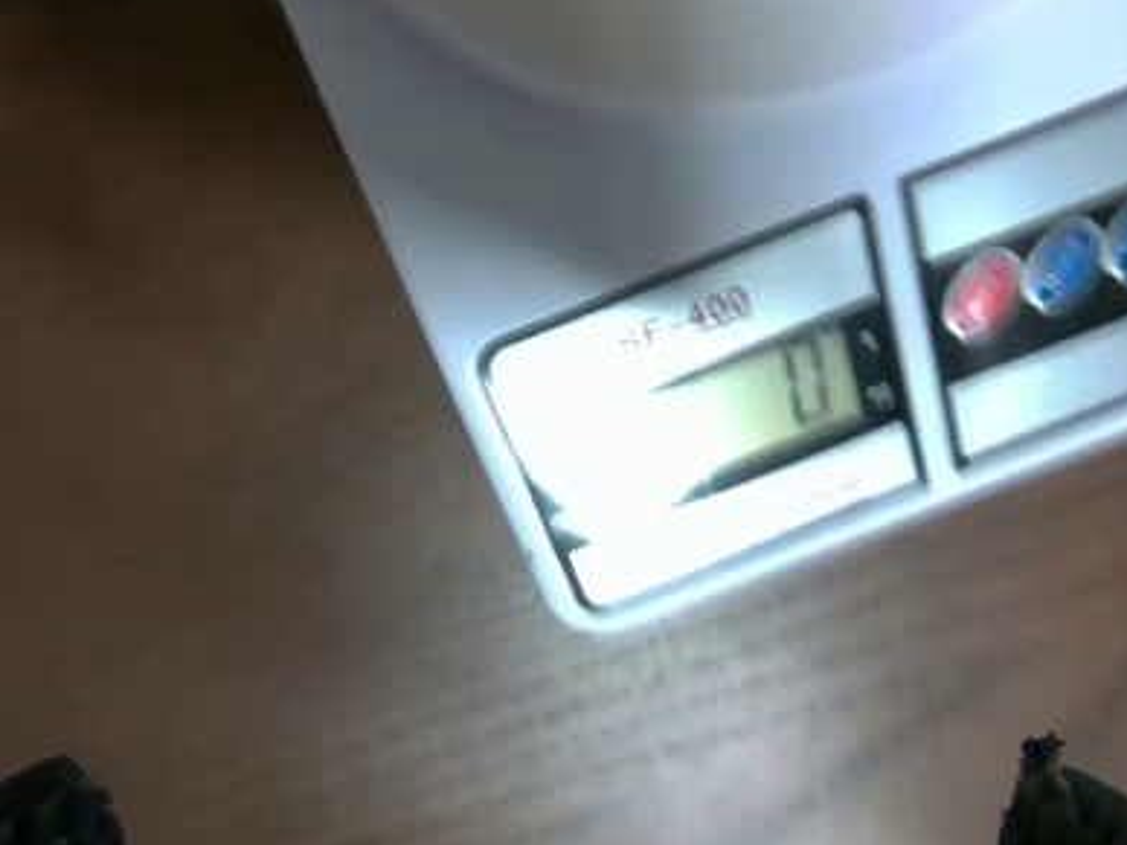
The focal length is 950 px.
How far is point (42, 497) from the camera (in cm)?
17.6
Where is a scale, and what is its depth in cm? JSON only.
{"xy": [855, 230], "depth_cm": 15.4}
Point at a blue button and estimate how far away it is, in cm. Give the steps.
Pixel: (1067, 256)
Endpoints: (1031, 302), (1103, 230)
Size in pixels = sqrt((1103 - 1031)**2 + (302 - 230)**2) = 102 px
Actual size ~ 1.6 cm
Distance from the camera = focal length * actual size / size in pixels = 950 * 1.6 / 102 = 14.9 cm
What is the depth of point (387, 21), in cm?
13.6
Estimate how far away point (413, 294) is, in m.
0.150
